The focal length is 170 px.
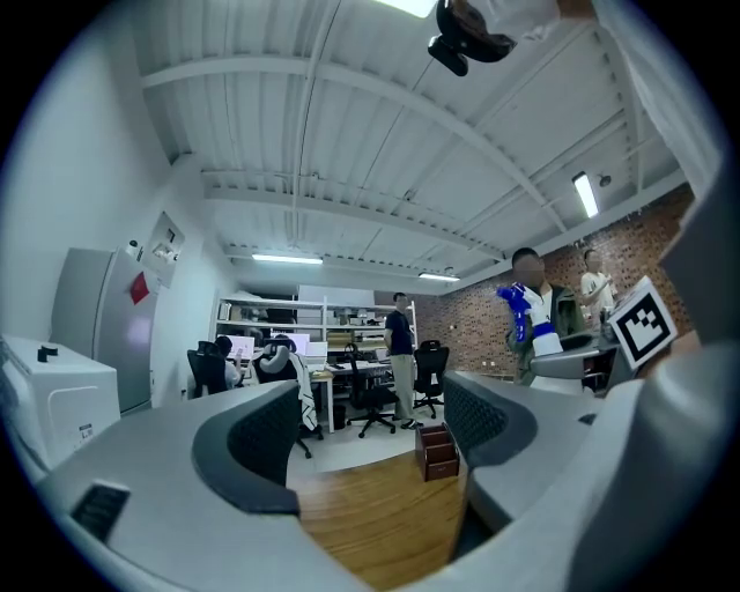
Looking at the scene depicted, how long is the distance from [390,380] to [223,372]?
2366mm

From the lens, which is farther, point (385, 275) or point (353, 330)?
point (385, 275)

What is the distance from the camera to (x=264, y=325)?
2.57 metres

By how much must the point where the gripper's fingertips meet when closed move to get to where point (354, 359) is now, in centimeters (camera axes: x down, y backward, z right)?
(72.8, -189.1, -22.6)

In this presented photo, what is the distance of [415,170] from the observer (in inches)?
64.17

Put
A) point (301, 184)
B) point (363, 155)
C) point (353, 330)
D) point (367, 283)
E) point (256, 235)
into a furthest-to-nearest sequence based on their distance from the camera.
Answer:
point (367, 283) → point (353, 330) → point (256, 235) → point (301, 184) → point (363, 155)

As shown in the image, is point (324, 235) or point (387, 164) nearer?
point (387, 164)

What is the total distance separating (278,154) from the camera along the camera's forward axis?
51.30 inches

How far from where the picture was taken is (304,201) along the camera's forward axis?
1.85 m

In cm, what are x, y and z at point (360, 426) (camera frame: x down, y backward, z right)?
(170.7, -192.6, -16.0)

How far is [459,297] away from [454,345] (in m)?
1.25

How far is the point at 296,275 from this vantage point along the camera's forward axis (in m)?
3.43

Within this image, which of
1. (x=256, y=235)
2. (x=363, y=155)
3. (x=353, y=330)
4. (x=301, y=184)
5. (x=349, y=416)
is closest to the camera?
(x=363, y=155)

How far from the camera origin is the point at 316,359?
2.34 meters

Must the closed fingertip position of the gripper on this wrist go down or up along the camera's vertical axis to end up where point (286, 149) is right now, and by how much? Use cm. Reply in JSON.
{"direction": "up", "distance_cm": 143.0}

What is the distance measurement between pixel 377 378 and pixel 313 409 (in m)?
1.34

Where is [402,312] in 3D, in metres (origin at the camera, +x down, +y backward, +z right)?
(0.255, -2.305, 0.407)

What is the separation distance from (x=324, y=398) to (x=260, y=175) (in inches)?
121.07

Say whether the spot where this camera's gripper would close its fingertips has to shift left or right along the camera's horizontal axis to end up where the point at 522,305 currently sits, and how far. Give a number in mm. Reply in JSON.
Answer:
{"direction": "right", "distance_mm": 205}

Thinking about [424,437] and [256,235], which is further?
[256,235]

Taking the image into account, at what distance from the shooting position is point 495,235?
2.72m

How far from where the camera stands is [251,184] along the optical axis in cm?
156.6

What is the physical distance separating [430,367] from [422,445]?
2.02 metres

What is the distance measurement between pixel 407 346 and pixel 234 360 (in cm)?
243.1

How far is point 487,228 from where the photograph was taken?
8.353 feet

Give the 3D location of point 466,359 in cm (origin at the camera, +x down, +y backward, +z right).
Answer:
(160.3, -382.8, 230.0)

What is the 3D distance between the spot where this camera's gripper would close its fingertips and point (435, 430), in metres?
0.58
